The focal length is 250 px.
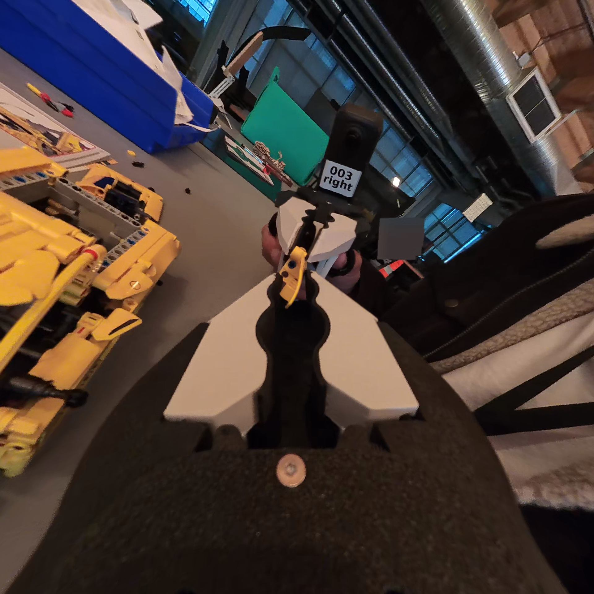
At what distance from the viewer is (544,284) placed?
23.3 cm

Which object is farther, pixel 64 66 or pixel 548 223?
pixel 64 66

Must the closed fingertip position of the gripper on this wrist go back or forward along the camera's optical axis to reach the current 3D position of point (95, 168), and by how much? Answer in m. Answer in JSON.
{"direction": "forward", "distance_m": 0.116}

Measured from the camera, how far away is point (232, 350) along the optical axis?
0.270ft

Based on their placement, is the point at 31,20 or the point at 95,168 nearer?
the point at 95,168

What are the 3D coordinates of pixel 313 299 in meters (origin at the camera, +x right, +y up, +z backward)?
(0.008, -0.001, -0.126)

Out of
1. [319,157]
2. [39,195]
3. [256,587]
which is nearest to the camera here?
[256,587]

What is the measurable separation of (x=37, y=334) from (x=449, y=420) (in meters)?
0.174

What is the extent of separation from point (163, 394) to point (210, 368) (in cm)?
1.4

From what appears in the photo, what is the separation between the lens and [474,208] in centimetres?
328.8

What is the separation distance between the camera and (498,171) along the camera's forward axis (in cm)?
451.9

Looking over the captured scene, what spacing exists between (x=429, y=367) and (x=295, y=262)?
0.094 meters

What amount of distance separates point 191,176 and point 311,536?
0.510 m

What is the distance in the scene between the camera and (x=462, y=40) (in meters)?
2.631

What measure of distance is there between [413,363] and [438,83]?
5711mm

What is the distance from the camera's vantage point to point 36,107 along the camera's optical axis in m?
0.282

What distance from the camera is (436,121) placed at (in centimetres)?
447.8

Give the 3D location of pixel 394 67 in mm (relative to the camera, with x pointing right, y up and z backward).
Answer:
(1672, 3924, -4268)

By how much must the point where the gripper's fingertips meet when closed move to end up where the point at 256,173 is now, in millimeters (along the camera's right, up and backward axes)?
(-130, 384, -648)

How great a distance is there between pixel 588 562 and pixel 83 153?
525 millimetres

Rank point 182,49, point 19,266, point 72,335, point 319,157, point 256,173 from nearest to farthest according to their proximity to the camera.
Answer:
point 19,266
point 72,335
point 256,173
point 319,157
point 182,49

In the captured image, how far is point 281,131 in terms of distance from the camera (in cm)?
118.3

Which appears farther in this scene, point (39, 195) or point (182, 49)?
point (182, 49)

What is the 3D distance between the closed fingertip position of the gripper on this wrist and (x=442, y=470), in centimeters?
11.6

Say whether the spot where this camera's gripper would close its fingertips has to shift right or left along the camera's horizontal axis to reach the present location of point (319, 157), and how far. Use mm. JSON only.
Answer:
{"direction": "right", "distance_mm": 114}

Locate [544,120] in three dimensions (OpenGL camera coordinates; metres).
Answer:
(2.827, 2.016, -2.852)

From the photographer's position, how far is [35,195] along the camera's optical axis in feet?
0.536
